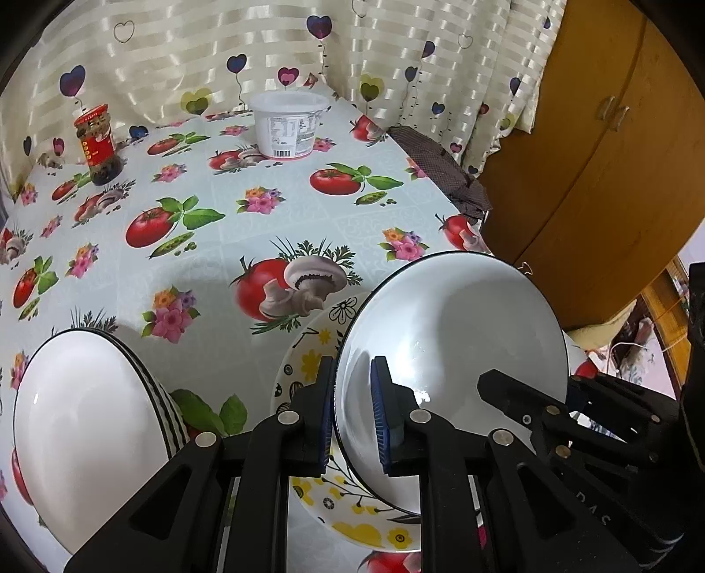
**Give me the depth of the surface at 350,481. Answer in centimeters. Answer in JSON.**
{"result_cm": 14.7}

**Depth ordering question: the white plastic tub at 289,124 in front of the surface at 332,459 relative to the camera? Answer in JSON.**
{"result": false}

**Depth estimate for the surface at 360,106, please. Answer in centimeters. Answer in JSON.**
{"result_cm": 57.7}

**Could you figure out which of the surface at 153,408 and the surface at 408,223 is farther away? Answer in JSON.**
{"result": "surface at 408,223"}

